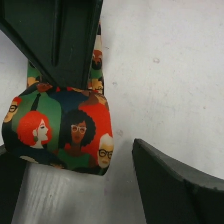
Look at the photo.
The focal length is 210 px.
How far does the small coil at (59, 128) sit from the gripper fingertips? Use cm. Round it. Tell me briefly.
From the end effector fingertips to the small coil at (59, 128) it is 5 cm.

